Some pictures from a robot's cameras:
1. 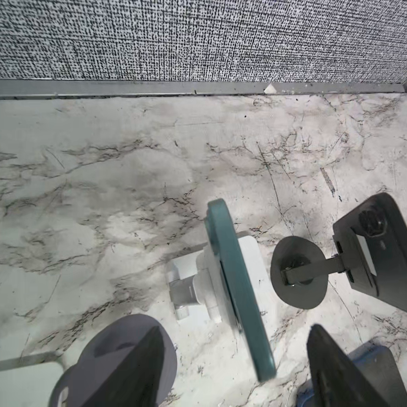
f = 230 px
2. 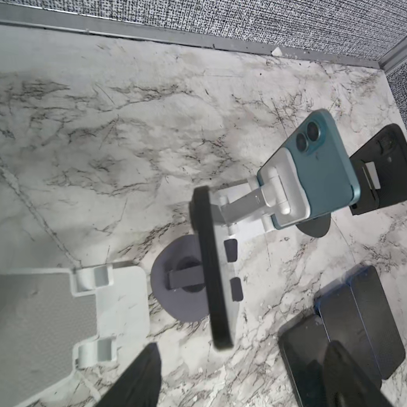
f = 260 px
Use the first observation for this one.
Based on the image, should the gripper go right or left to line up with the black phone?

Right

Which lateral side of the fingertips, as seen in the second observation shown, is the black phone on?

Right

